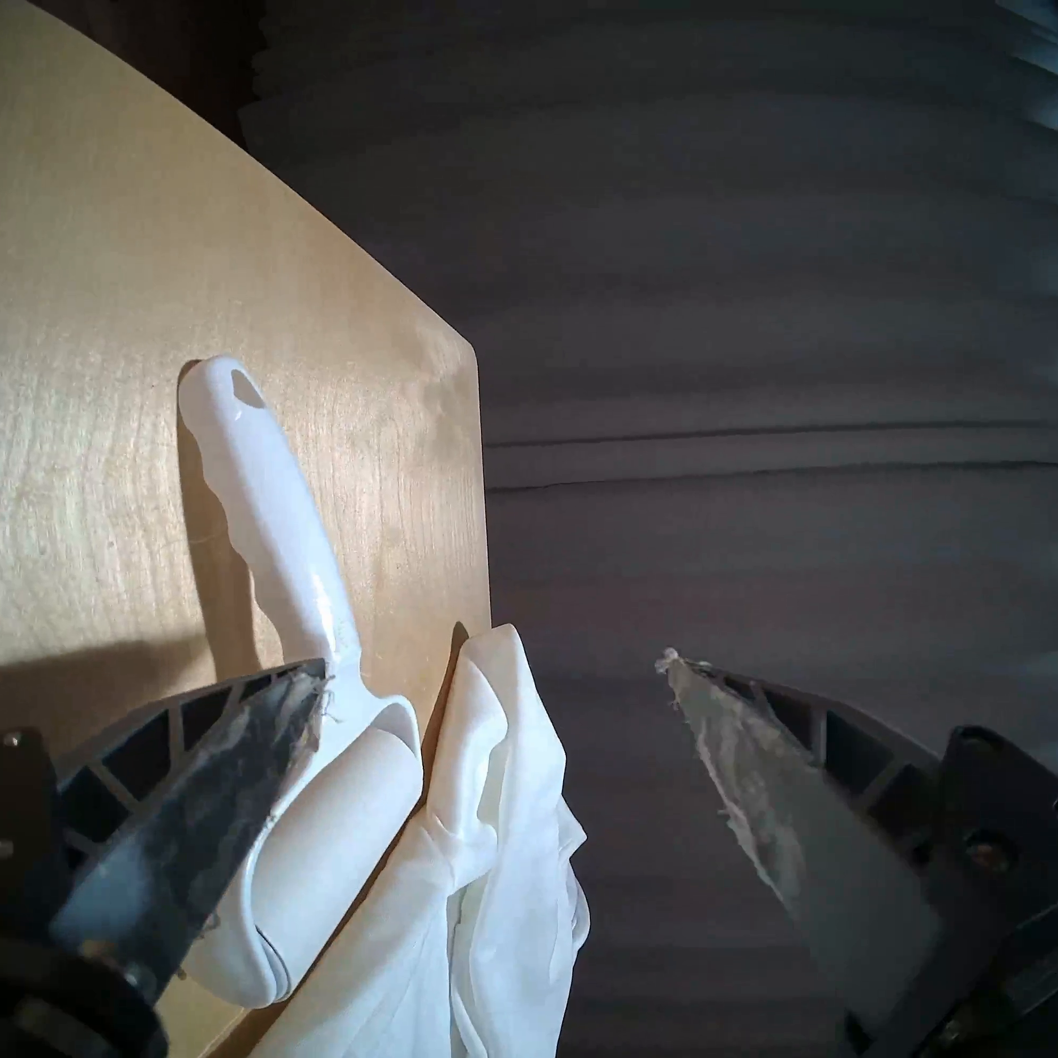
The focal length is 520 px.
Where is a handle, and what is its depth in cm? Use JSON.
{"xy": [251, 472], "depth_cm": 14.5}
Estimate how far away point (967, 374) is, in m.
0.829
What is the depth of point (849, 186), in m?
0.850
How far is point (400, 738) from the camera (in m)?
0.215
